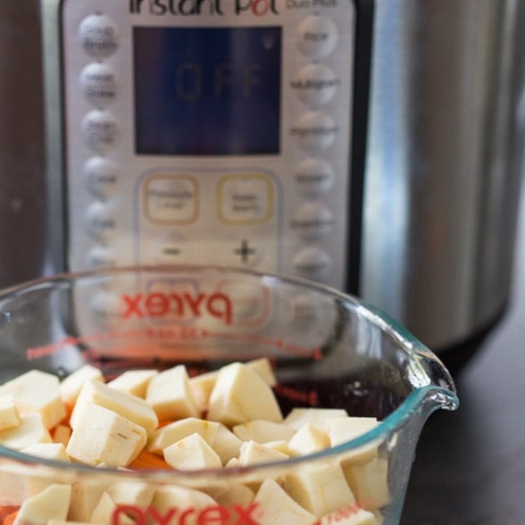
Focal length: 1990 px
[request] Is the digital display screen small enough across to fit a 4 centimeters opening?
[reply] Nope
[request] How far off is the digital display screen from whoever took this picture? Measure in cm. Number only.
[reply] 76.4
[request] how far away is the instant pot control panel from the camera in this shot
Measure in cm. Number only.
[reply] 76.7
